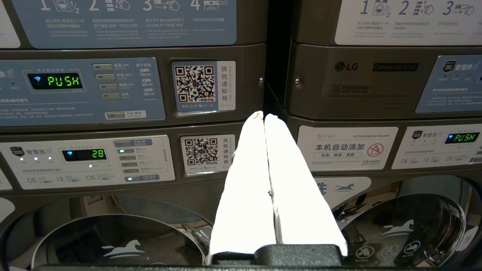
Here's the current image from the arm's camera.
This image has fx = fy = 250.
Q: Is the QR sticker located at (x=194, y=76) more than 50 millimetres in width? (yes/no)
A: yes
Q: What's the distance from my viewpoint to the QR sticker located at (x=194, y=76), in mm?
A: I'd estimate 398 millimetres.
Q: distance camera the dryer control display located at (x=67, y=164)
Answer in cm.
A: Estimated at 45.5 centimetres.
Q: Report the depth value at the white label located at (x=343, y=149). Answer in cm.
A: Its depth is about 49.2 centimetres.
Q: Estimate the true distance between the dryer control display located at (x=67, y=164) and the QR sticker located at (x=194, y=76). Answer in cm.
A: 29.3 centimetres or so.
